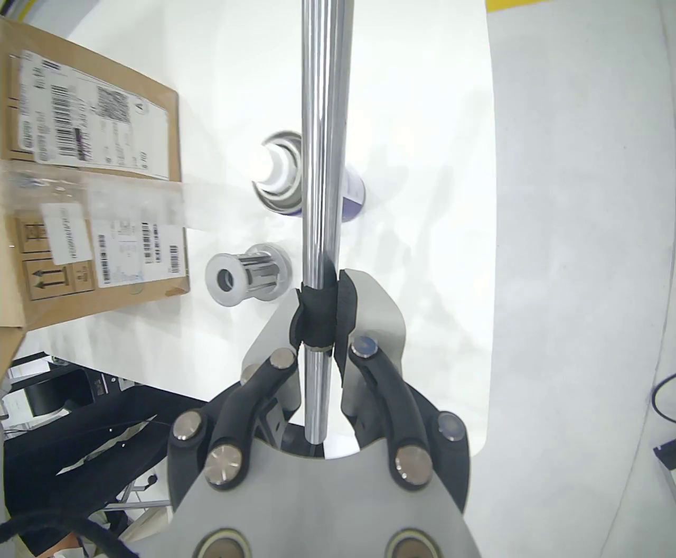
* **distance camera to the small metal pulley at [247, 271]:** 8.4 inches
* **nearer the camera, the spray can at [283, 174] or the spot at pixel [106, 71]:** The spray can at [283, 174]
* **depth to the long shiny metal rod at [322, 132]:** 3.2 inches
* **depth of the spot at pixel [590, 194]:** 24.3 inches
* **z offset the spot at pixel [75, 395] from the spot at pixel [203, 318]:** 39.1 inches
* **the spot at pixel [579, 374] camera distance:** 27.6 inches
